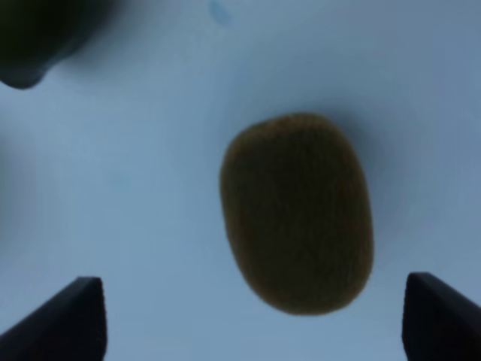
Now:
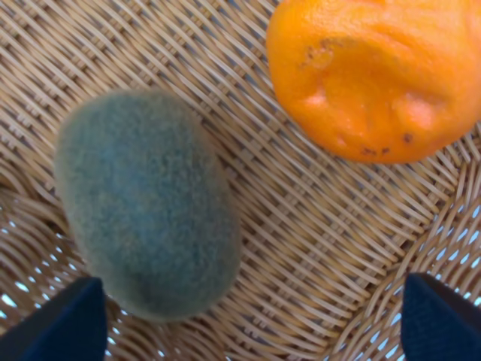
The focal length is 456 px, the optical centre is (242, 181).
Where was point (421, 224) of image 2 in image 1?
out of view
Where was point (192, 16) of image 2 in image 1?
out of view
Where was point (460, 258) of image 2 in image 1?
out of view
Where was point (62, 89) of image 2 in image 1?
out of view
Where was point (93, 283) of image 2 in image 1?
on the gripper
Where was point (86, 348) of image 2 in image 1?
on the gripper
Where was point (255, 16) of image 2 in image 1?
out of view
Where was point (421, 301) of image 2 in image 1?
on the gripper
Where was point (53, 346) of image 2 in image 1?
on the gripper
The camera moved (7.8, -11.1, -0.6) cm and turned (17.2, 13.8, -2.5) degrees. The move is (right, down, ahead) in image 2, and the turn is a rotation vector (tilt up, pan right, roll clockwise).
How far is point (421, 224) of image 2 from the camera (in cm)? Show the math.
Same point in image 1: out of view, so can't triangulate
Estimated depth ≈ 19.8 cm
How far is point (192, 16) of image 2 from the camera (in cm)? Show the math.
Same point in image 1: out of view, so can't triangulate
Estimated depth ≈ 18.0 cm
